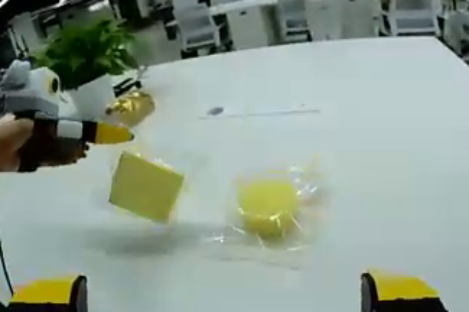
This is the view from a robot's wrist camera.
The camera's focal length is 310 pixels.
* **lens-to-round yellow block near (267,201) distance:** 37.3 centimeters
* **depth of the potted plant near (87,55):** 83.6 centimeters
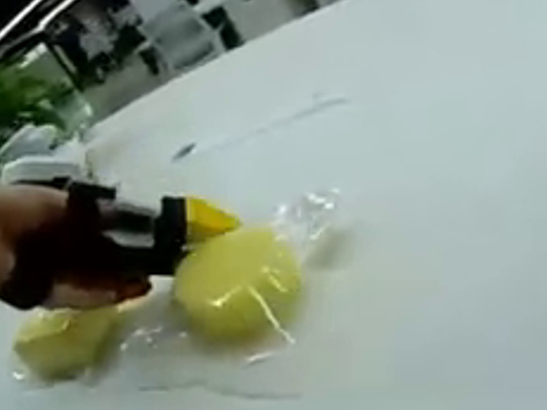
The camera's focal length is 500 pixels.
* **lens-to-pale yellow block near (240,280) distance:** 30.8 centimeters
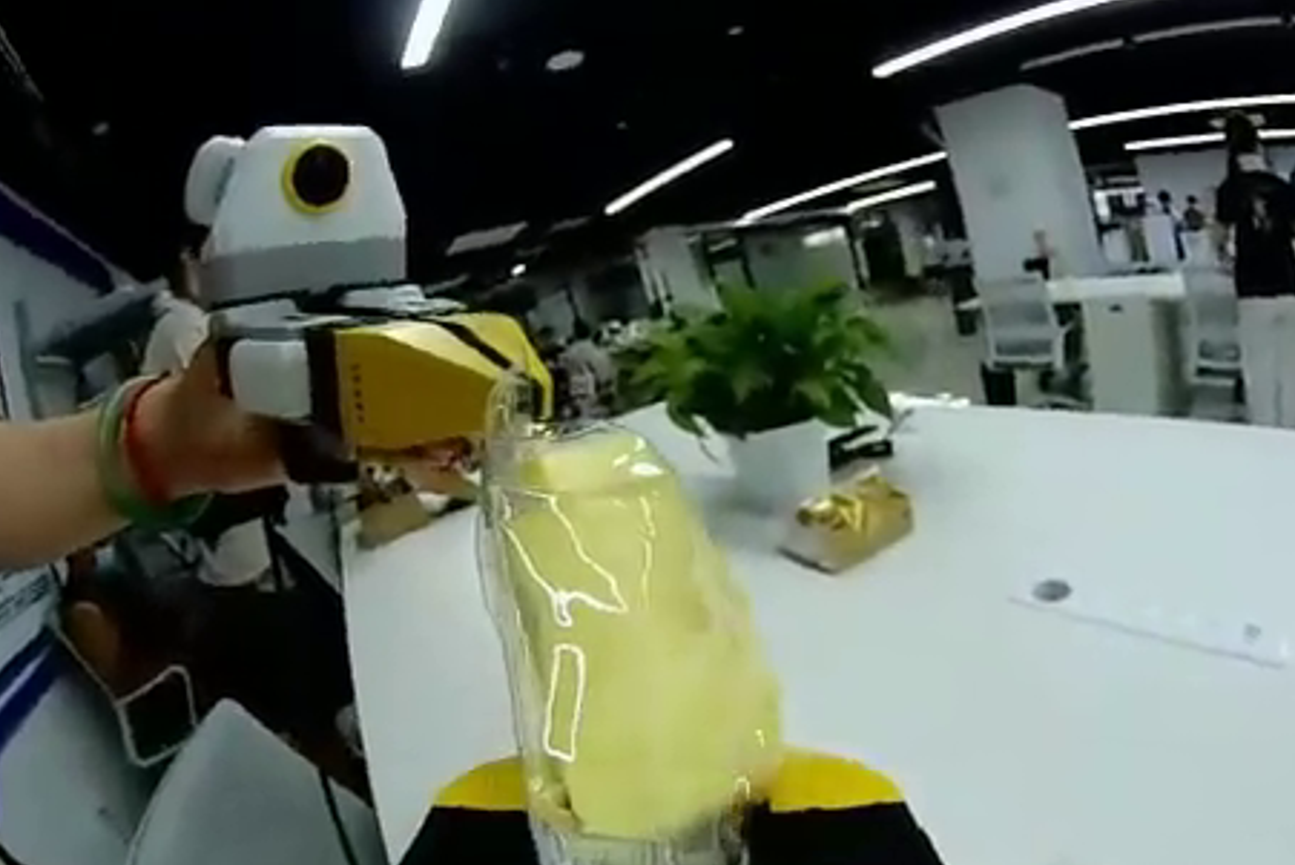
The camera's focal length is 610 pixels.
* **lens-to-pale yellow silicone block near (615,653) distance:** 9.2 centimeters
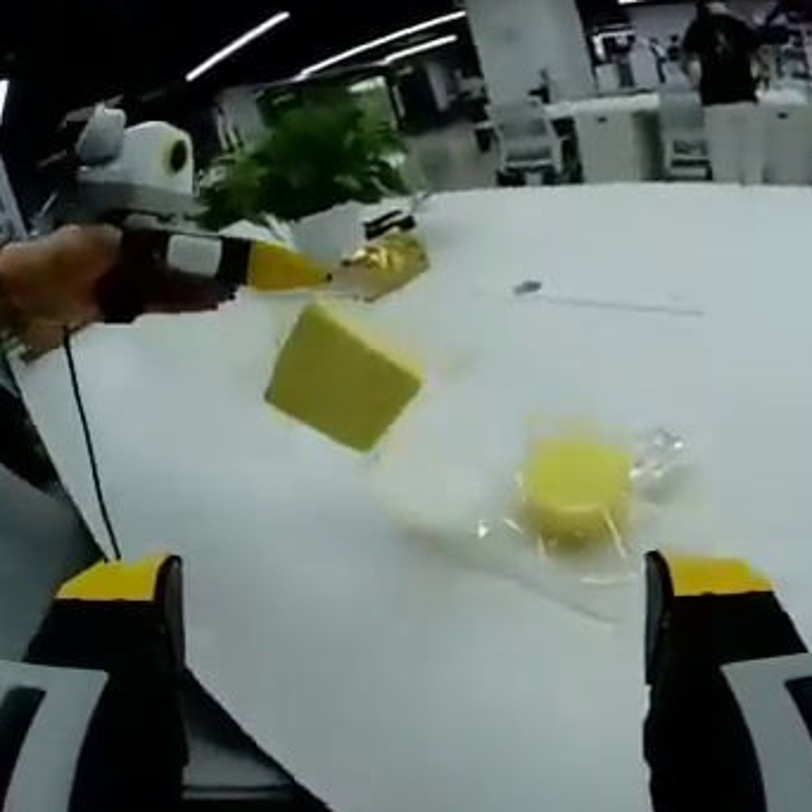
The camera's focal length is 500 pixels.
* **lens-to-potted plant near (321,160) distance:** 86.7 centimeters
